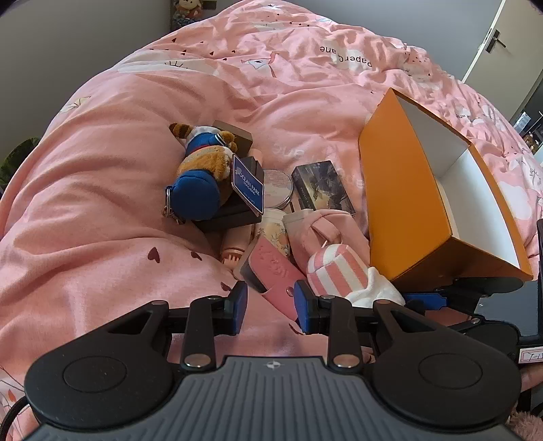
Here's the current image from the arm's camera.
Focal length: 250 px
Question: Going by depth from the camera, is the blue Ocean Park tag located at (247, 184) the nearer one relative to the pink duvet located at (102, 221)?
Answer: no

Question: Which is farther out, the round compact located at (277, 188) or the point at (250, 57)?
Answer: the point at (250, 57)

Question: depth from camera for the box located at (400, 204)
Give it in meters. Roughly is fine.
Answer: 0.25 meters

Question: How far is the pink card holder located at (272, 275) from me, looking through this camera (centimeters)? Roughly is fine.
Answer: 23 centimeters

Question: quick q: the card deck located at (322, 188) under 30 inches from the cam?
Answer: yes

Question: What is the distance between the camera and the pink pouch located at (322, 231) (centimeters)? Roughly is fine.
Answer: 27 centimeters

